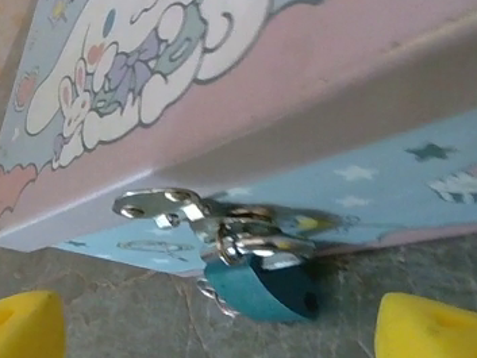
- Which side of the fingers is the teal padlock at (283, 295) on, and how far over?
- Roughly 1.5 centimetres to the right.
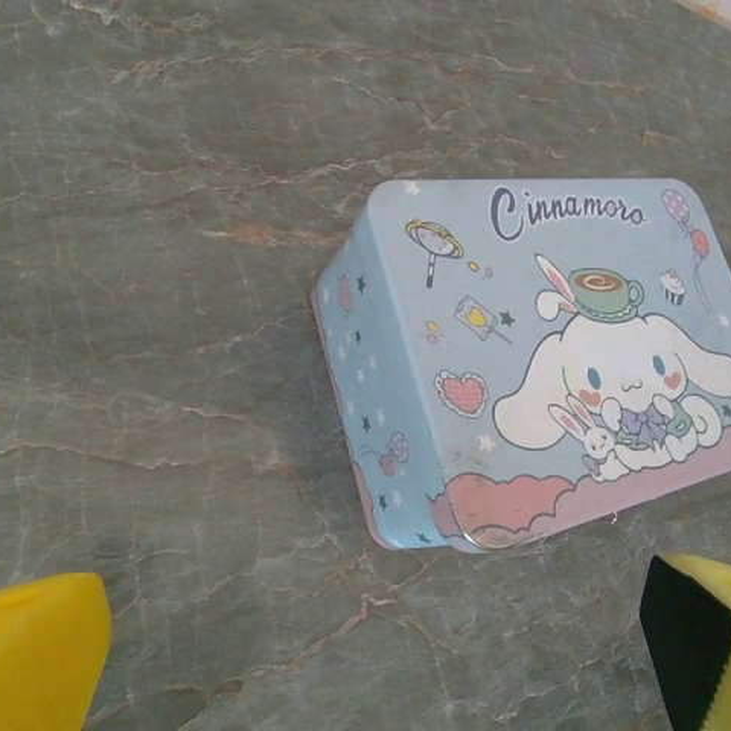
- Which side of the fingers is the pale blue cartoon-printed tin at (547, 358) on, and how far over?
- Roughly 6.1 centimetres to the right.
